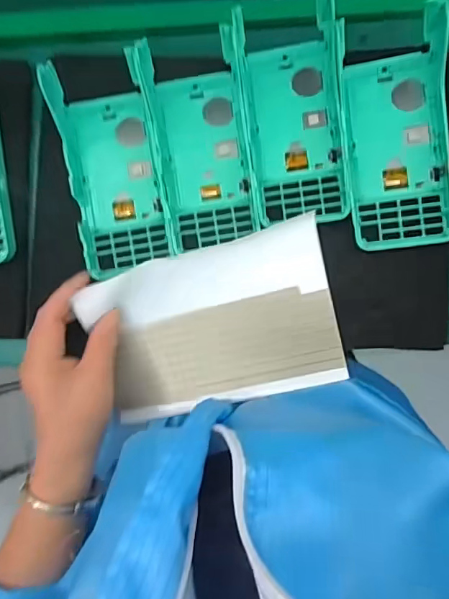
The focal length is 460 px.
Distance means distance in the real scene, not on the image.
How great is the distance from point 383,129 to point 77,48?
28.2 centimetres

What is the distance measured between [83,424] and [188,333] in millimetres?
110

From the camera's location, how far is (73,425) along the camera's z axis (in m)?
0.333

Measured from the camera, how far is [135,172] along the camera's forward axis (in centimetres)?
39.6

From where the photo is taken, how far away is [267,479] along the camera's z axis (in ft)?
0.646

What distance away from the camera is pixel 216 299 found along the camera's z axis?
1.270 ft

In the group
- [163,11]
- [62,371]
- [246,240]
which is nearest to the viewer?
[62,371]

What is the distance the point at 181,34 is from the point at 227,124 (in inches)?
5.36

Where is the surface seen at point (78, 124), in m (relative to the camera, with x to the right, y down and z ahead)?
(-0.125, -0.149, 0.394)

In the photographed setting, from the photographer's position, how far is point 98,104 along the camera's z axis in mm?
396

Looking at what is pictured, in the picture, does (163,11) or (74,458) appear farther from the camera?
(163,11)

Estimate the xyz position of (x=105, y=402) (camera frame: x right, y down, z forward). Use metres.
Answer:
(-0.090, 0.078, 0.348)

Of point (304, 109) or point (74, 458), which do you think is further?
point (304, 109)

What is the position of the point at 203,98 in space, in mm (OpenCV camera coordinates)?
(-18, -173, 396)

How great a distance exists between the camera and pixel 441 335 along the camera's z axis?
358 millimetres

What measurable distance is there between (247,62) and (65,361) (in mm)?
287

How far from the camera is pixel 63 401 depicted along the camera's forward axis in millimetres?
329

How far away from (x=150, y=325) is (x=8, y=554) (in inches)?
7.86

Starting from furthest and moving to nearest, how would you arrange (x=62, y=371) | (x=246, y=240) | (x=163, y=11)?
1. (x=163, y=11)
2. (x=246, y=240)
3. (x=62, y=371)

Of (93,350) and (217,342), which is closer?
(93,350)

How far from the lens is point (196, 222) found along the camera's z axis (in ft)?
1.291

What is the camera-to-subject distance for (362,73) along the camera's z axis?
376 mm

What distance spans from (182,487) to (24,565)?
211 millimetres
